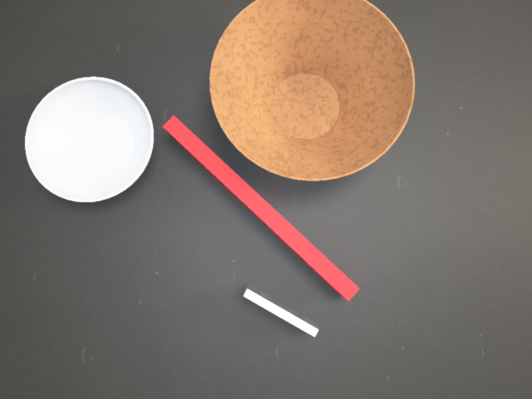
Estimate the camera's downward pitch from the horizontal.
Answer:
83°.
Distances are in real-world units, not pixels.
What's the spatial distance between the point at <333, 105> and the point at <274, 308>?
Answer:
14.3 cm.
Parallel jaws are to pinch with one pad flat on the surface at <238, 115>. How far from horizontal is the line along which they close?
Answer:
40°.
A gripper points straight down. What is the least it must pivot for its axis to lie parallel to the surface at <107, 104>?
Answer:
54°.
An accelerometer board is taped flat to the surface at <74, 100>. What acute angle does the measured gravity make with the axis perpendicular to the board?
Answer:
44°.
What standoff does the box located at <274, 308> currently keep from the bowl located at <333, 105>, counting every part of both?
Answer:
7.2 cm.
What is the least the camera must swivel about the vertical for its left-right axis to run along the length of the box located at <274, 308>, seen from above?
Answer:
29°.
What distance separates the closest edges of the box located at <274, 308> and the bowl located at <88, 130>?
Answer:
9.7 cm.
